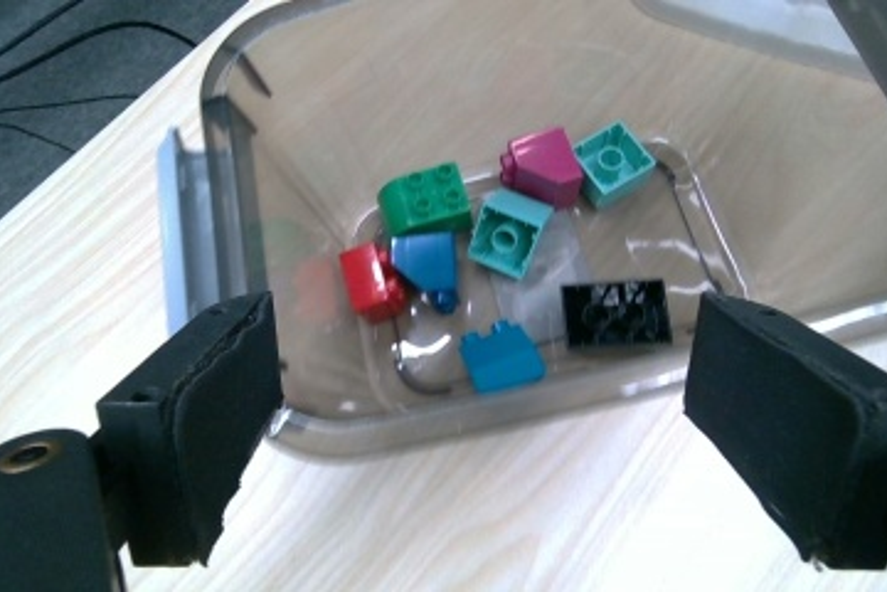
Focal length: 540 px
Q1. What width must the gripper clear to close on the teal toy brick at pixel column 617, row 166 in cm?
A1. 3.5 centimetres.

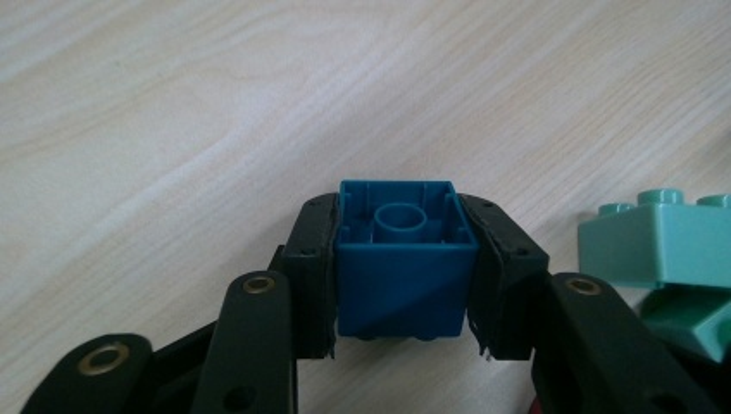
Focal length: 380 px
Q2. What width must the gripper clear to close on the blue block at pixel column 388, row 219 in cm?
A2. 3.0 centimetres.

